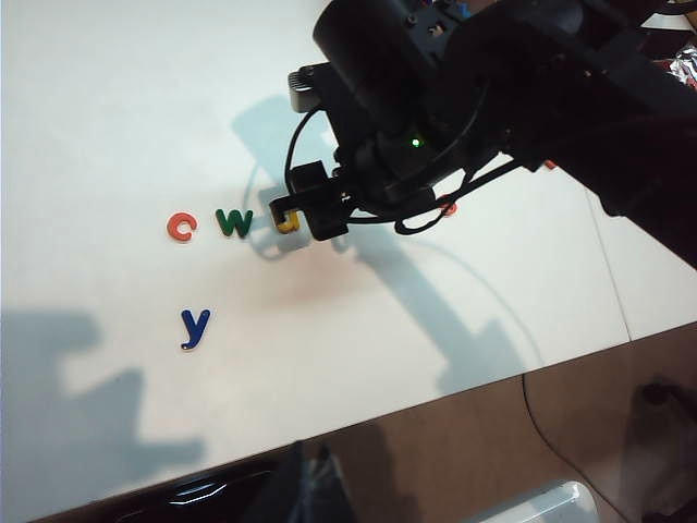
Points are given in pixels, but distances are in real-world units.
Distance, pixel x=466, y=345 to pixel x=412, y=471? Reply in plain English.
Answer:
The distance is about 89.5 cm.
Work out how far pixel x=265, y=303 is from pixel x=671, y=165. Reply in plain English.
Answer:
The distance is about 33.2 cm.
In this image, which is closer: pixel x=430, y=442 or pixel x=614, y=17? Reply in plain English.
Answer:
Pixel x=614, y=17, I think.
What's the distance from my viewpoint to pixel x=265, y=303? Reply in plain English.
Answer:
I'd estimate 44.3 cm.
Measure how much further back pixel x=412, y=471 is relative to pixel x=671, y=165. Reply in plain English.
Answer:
109.5 cm.
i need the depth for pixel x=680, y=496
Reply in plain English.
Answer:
It's 164.7 cm away.
